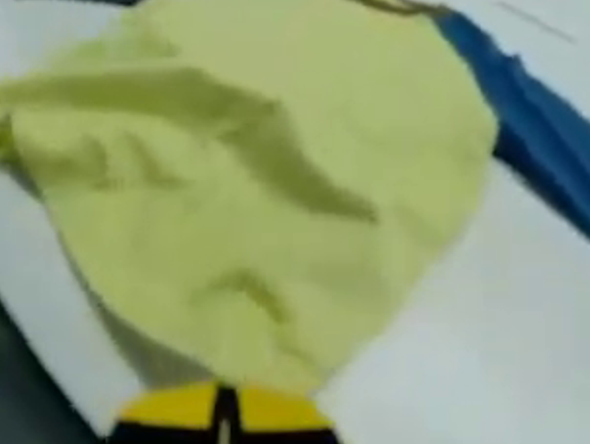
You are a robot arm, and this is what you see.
The estimated depth of the spot at pixel (63, 388) from the camera is 6 in.
Along the optical axis, the spot at pixel (362, 151) is offset behind the spot at pixel (483, 304) by 2 in.
The distance from the camera to the spot at pixel (272, 188) is 9 in.
Between the spot at pixel (63, 90) and the spot at pixel (151, 222), the lens is nearest to the spot at pixel (151, 222).
The spot at pixel (96, 411) appears at a camera distance of 6 in.
